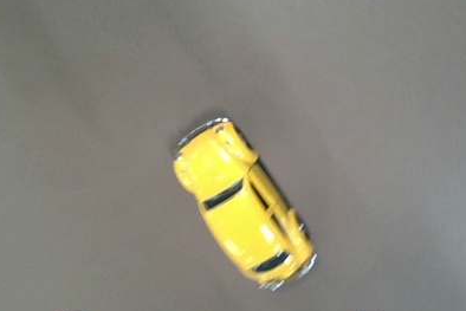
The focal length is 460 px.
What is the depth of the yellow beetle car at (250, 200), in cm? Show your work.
True size ≈ 4.8 cm
Opposite edges: (209, 228), (275, 184)
Apparent size = √((275 - 209)² + (228 - 184)²) = 79 px
Distance = focal length · true size / apparent size = 460 · 4.8 / 79 = 27.9 cm
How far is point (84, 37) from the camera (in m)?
0.29
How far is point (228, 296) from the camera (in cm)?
31.4
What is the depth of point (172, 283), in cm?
31.9
